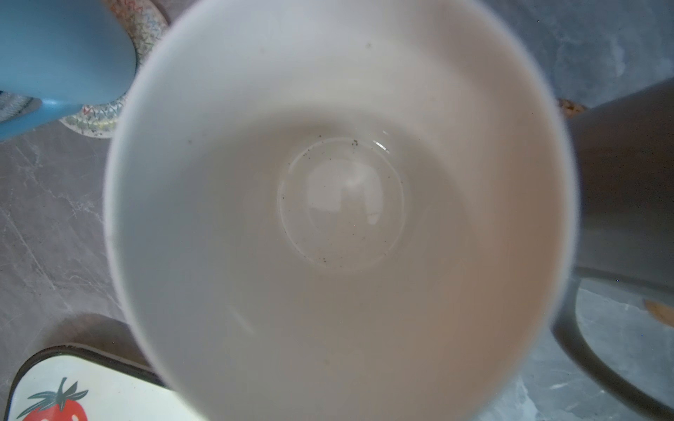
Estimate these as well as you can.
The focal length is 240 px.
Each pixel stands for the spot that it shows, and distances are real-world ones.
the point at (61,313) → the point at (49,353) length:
1.1 inches
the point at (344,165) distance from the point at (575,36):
7.3 inches
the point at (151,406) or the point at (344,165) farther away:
the point at (151,406)
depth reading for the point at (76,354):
6.4 inches
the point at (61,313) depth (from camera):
7.2 inches
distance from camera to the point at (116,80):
6.3 inches
